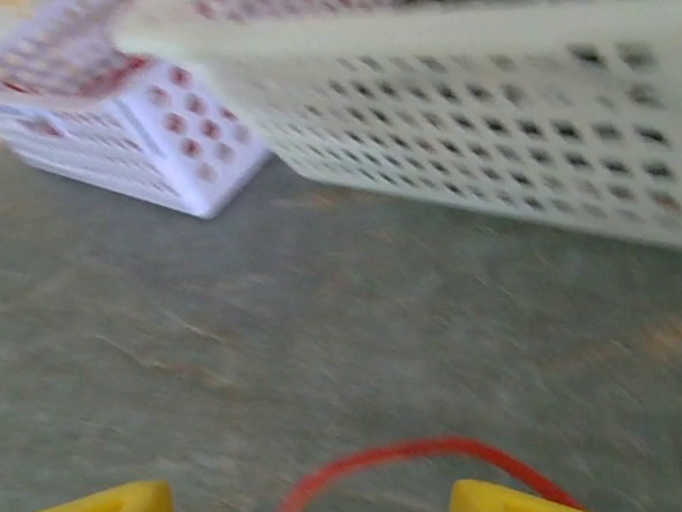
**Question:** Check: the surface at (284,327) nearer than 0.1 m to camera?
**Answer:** No.

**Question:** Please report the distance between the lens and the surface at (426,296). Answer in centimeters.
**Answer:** 22.6

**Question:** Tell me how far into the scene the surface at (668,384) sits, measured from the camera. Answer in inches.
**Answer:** 6.7

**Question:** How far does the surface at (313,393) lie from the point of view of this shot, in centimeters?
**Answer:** 21.4

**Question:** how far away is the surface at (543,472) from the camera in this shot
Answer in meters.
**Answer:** 0.166

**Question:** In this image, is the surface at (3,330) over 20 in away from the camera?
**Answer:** No.

